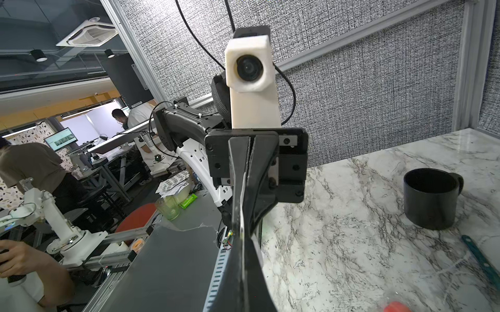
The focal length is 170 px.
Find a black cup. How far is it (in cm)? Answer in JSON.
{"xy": [430, 200], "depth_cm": 36.0}
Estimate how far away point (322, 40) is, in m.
0.600
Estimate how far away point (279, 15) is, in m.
0.588
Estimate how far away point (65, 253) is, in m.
0.747
